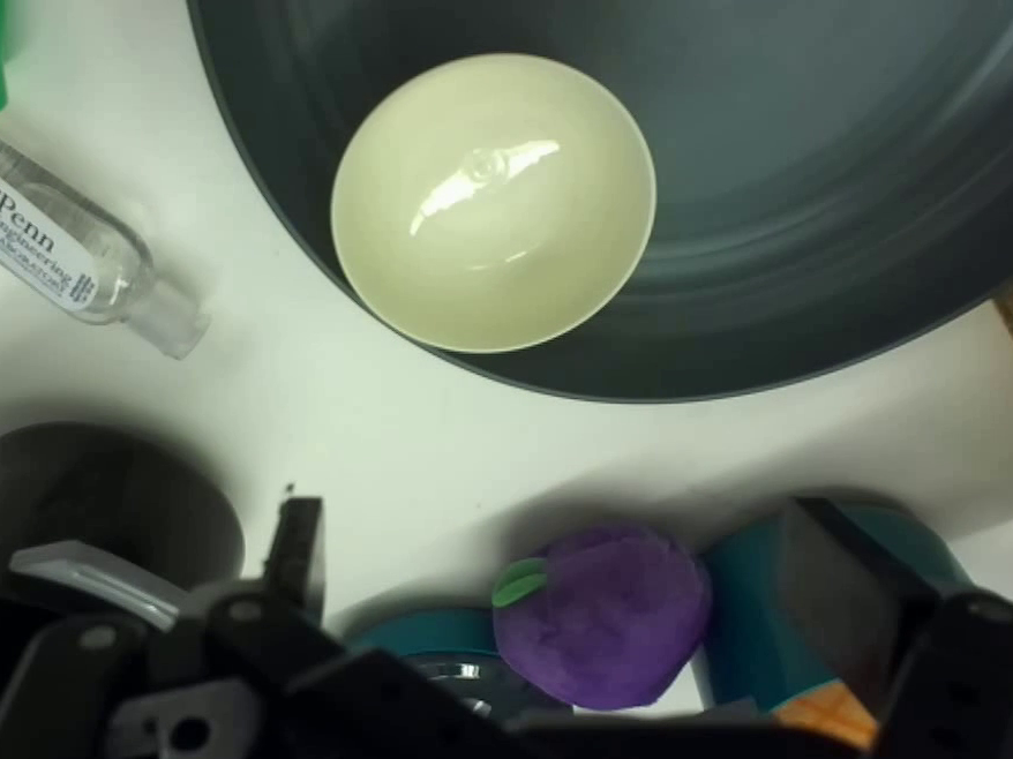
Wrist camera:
(1) Would the purple toy fruit go between two walls 4 in apart? Answer yes or no.
Solution: yes
(2) depth of the purple toy fruit
Solution: roughly 12.9 in
